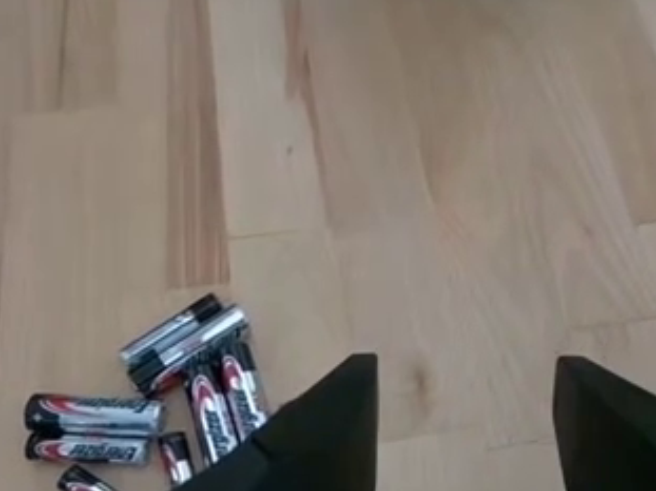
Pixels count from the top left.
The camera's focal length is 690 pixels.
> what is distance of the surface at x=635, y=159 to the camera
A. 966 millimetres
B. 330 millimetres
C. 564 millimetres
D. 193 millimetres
B
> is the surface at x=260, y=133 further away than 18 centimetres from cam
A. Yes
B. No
A
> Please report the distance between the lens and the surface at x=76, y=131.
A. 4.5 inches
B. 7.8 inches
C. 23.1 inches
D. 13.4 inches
D
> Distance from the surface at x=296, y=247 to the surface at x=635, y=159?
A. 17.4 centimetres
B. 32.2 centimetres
A
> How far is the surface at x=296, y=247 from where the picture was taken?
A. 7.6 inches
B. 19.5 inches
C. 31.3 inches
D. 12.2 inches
D
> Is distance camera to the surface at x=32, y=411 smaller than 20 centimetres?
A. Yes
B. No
B
